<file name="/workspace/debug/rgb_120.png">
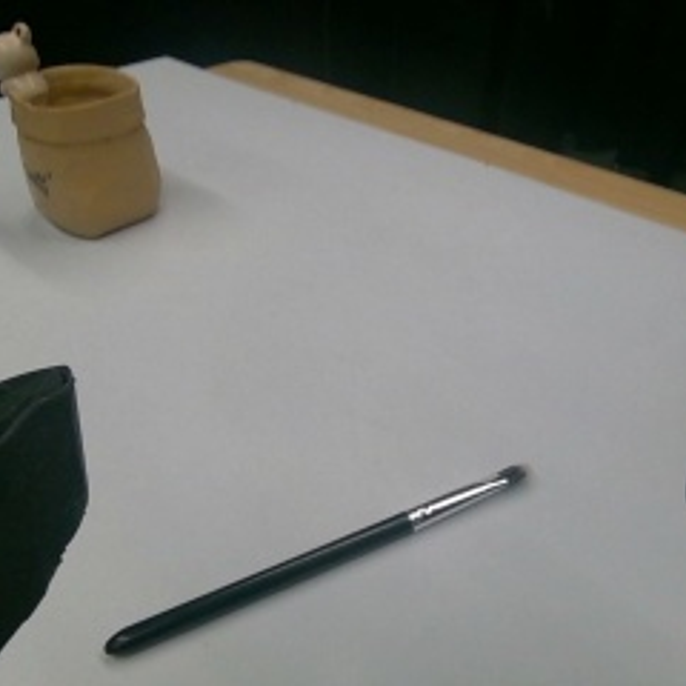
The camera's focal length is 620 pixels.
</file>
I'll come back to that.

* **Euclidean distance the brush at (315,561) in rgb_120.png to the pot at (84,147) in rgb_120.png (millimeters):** 254
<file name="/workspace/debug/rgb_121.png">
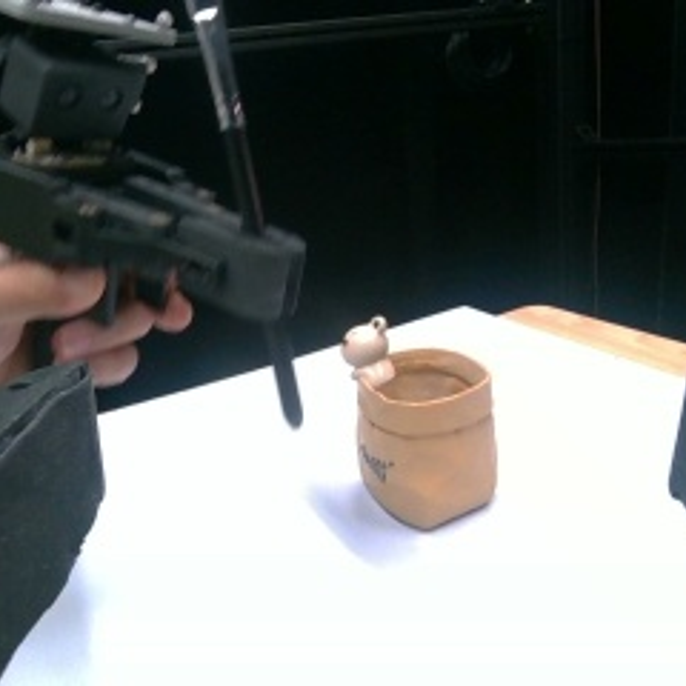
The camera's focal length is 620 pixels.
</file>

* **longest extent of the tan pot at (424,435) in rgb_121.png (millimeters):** 105
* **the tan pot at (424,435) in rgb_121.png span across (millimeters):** 74
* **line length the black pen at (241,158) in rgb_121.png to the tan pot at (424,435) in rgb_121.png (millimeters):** 174
